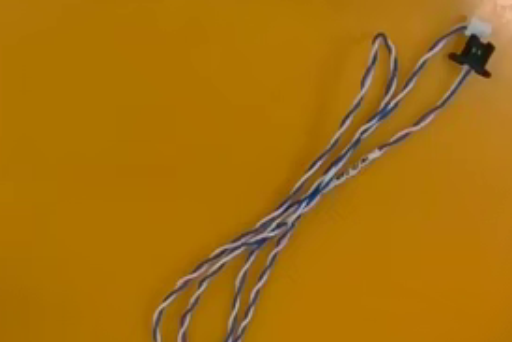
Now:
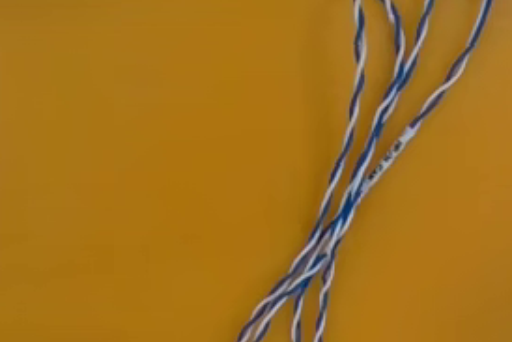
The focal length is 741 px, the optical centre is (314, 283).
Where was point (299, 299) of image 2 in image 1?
[253, 253]
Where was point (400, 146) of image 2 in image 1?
[366, 161]
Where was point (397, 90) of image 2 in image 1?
[378, 119]
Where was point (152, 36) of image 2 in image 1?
[215, 15]
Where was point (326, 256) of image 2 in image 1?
[285, 225]
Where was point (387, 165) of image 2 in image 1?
[353, 173]
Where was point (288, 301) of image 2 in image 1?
[244, 252]
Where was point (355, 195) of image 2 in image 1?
[323, 186]
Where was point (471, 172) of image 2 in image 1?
[410, 199]
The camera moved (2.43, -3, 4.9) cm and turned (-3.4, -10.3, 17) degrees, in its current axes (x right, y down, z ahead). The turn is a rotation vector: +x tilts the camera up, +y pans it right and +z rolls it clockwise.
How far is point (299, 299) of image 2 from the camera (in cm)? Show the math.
In image 1: (253, 253)
Lens distortion: small
Without the rotation = (253, 253) rotated by (3.4, 10.3, -17) degrees = (372, 209)
Shift in y = 209 - 299 = -90 px
Pixels from centre = 209 - 283 = -74 px
Depth = (focal length * move down - pixels from centre * move ahead) / shift = (741 * (-3) - (-74) * 4.9) / (-90) = (-2223 - (-362.6)) / (-90) = -1860.4 / (-90) = 20.7 cm
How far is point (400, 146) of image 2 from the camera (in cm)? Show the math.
In image 1: (366, 161)
Lens distortion: small
Without the rotation = (366, 161) rotated by (3.4, 10.3, -17) degrees = (456, 82)
Shift in y = 82 - 146 = -64 px
Pixels from centre = 82 - 283 = -201 px
Depth = (focal length * move down - pixels from centre * move ahead) / shift = (741 * (-3) - (-201) * 4.9) / (-64) = (-2223 - (-984.9)) / (-64) = -1238.1 / (-64) = 19.3 cm
